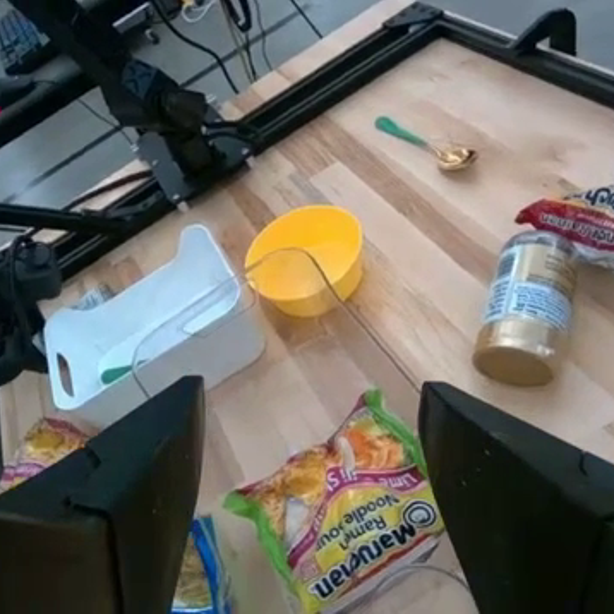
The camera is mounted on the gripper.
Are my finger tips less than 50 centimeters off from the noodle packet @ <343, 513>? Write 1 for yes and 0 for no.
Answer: 1
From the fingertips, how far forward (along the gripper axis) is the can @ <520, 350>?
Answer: Around 25.4 centimeters.
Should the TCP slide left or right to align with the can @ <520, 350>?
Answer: Right.
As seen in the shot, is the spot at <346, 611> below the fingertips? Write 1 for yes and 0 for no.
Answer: 1.
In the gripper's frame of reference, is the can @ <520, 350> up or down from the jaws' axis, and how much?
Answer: Down: 10.7 centimeters.
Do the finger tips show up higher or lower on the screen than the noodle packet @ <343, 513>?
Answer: Higher.
